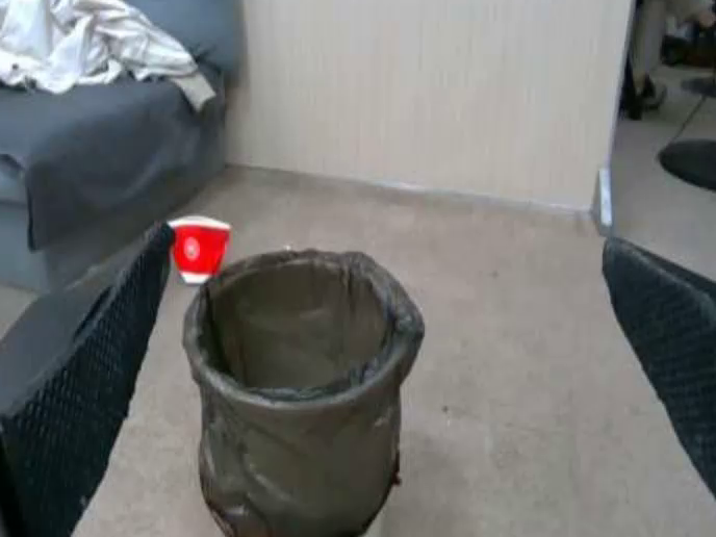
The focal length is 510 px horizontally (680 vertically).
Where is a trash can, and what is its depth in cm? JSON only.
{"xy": [303, 341], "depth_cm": 70.6}
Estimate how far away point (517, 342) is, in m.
1.024
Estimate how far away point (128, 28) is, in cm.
135.1
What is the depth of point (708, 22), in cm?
208.7
